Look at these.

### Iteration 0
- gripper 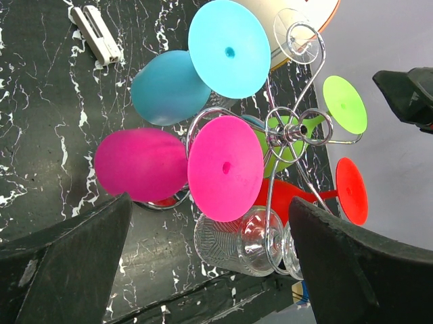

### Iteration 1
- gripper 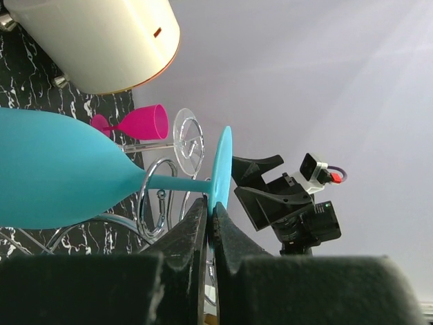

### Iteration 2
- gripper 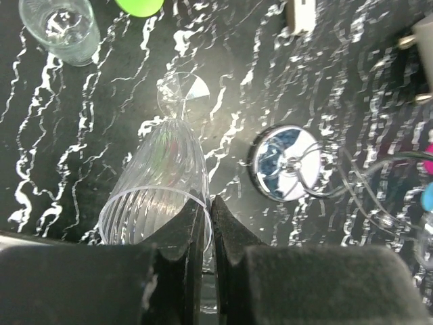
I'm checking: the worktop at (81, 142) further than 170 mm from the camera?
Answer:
yep
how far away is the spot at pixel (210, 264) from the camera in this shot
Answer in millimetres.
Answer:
roughly 477 mm
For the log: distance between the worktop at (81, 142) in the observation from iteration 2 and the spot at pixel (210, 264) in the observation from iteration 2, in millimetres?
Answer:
roughly 299 mm
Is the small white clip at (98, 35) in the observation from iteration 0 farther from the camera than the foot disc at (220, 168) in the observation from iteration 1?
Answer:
yep
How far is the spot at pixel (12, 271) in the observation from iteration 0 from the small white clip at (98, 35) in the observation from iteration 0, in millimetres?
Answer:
roughly 504 mm
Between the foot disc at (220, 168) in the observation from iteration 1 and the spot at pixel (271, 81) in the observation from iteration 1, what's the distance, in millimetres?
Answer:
roughly 721 mm
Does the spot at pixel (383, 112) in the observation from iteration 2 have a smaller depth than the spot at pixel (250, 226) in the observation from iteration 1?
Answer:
yep
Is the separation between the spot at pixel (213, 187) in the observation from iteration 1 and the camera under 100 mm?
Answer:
nope
